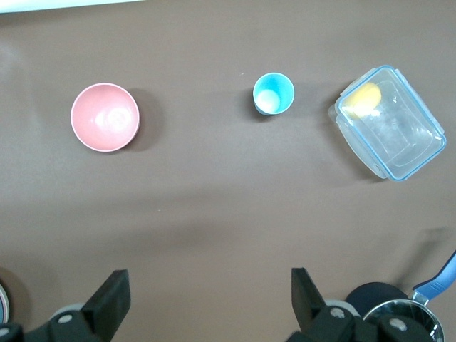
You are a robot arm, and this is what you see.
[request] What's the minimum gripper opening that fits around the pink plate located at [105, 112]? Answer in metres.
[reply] 0.134
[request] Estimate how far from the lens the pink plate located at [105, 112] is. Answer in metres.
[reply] 0.584
